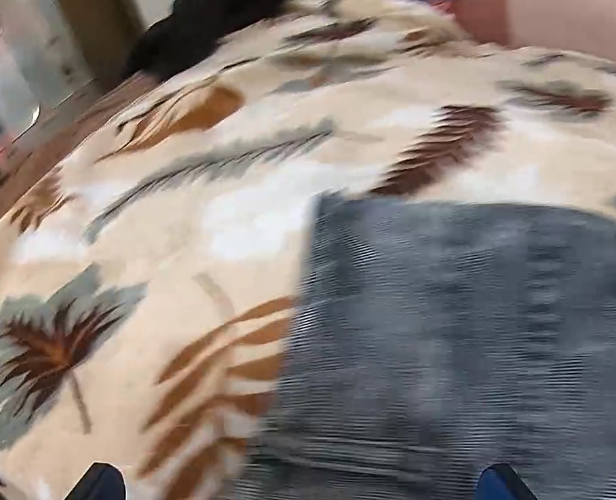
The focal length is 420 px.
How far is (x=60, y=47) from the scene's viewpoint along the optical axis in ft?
2.782

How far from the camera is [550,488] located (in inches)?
3.92

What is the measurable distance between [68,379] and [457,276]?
20.9 cm

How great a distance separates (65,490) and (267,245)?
0.179 m

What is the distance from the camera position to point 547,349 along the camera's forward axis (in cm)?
12.7

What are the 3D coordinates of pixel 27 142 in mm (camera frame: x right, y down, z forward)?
(-668, -306, 832)

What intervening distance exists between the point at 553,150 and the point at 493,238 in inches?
7.57

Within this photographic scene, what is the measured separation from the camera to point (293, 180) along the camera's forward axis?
0.946ft

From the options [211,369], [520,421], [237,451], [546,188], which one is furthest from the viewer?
[546,188]

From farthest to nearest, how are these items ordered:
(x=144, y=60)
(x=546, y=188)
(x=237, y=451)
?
1. (x=144, y=60)
2. (x=546, y=188)
3. (x=237, y=451)

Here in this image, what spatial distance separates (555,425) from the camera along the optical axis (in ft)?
0.360

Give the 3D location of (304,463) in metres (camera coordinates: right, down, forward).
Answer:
(-0.001, 0.072, 0.127)

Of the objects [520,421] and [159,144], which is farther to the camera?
[159,144]

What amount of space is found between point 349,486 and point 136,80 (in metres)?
0.698

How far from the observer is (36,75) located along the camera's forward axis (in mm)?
815

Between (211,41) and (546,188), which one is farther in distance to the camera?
(211,41)

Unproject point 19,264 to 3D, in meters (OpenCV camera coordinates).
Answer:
(-0.246, -0.002, 0.297)

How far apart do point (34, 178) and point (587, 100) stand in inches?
24.33

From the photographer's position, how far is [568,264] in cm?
14.2

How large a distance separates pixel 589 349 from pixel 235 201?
0.229 metres

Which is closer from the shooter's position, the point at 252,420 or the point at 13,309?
the point at 252,420

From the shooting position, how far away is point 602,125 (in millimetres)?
317

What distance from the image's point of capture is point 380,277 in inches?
6.48
